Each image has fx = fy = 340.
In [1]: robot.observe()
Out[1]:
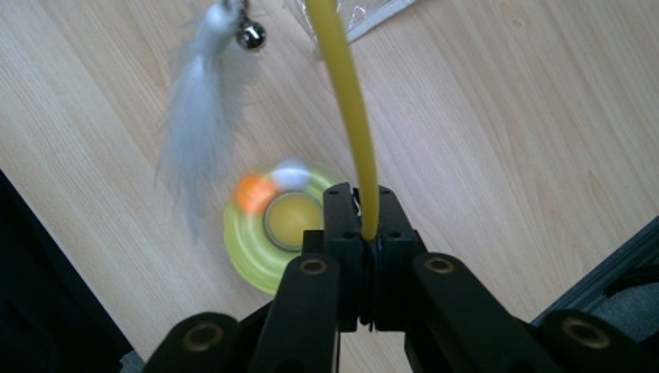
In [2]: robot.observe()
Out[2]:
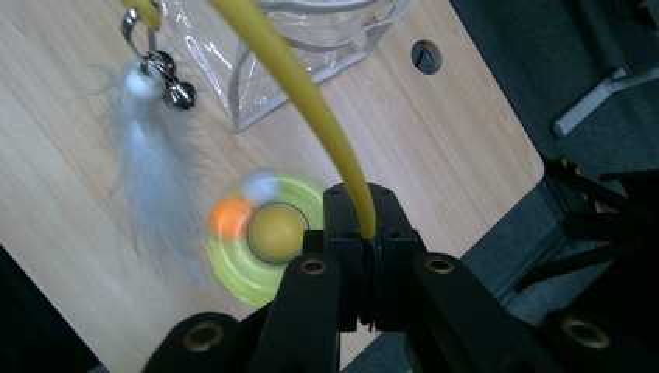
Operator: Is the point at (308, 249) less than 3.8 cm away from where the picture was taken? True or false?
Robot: False
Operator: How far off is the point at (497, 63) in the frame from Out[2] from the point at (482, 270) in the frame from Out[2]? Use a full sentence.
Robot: The point at (497, 63) in the frame from Out[2] lies at a distance from the point at (482, 270) in the frame from Out[2] of about 81.9 cm.
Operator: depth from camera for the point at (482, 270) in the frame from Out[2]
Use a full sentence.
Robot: The camera sees the point at (482, 270) in the frame from Out[2] at a depth of 125.6 cm.
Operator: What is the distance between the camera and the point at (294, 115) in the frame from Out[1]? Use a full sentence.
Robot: The depth of the point at (294, 115) in the frame from Out[1] is 27.0 cm.
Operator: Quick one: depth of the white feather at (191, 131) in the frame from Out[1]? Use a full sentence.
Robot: As far as I can tell, the white feather at (191, 131) in the frame from Out[1] is 25.6 cm from the camera.
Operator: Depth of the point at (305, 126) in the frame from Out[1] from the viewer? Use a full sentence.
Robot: The estimated depth of the point at (305, 126) in the frame from Out[1] from the camera is 27.2 cm.
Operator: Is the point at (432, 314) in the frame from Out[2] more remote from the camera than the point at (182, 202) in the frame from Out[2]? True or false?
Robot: False
